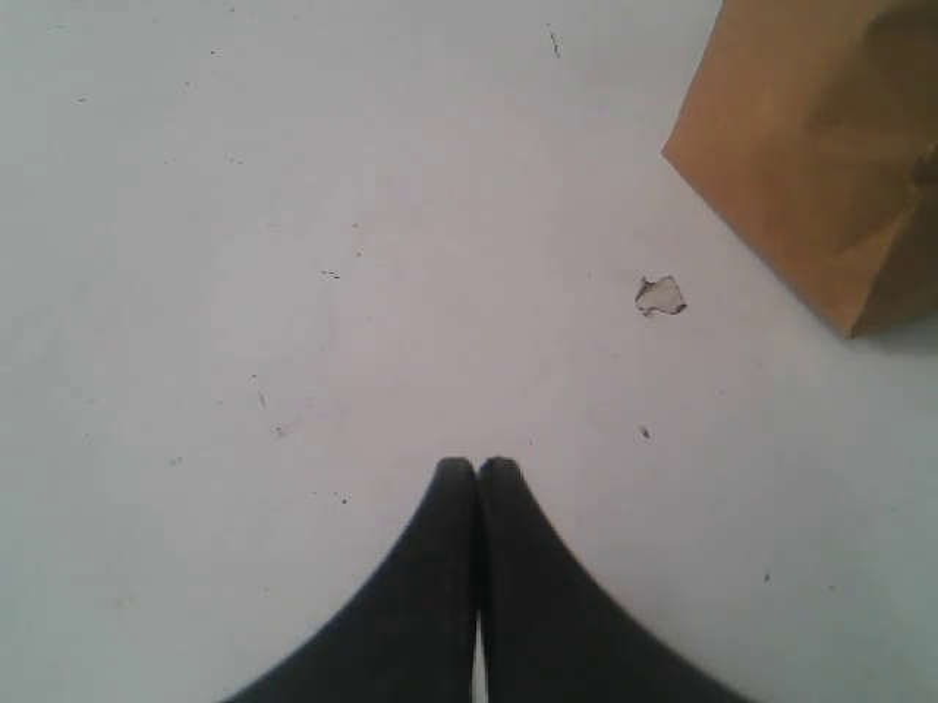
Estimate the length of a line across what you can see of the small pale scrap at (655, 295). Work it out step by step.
True size ≈ 2.0 cm
Edges: (634, 297), (681, 294)
Apparent size = √((681 − 634)² + (297 − 294)²) = 47 px
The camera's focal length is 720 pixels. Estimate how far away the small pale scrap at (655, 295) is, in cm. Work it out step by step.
Depth = focal length × true size ÷ apparent size = 720 × 2.0 ÷ 47 = 30.6 cm
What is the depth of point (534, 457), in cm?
24.9
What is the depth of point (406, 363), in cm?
27.7
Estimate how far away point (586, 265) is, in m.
0.31
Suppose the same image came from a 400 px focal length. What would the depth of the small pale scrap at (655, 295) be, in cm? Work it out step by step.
Depth = focal length × true size ÷ apparent size = 400 × 2.0 ÷ 47 = 17.0 cm
